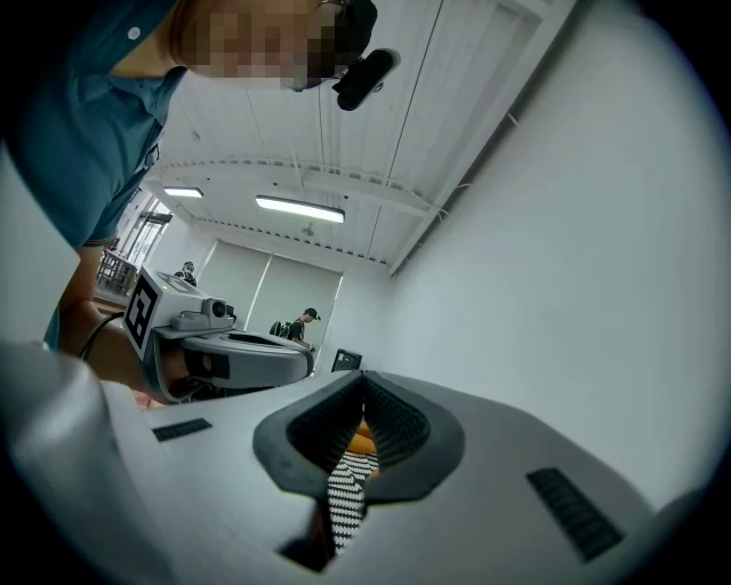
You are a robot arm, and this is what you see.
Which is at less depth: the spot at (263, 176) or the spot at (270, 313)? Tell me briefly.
The spot at (263, 176), I think.
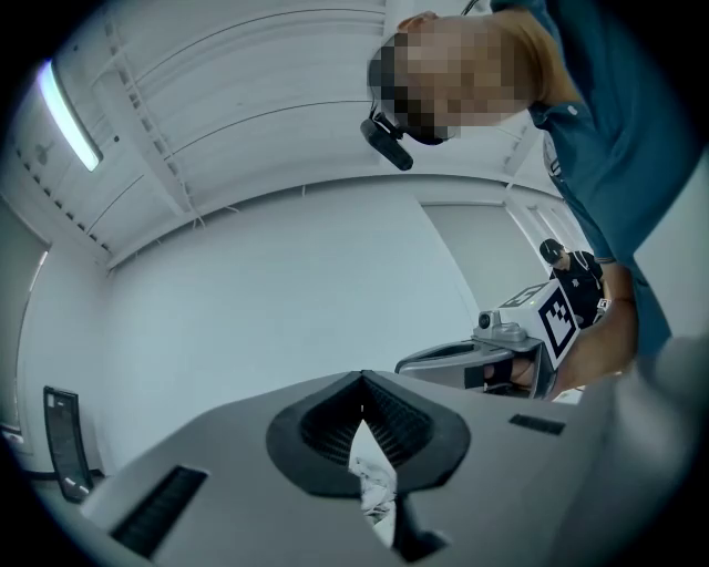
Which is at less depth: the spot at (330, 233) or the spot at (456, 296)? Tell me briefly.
The spot at (456, 296), I think.
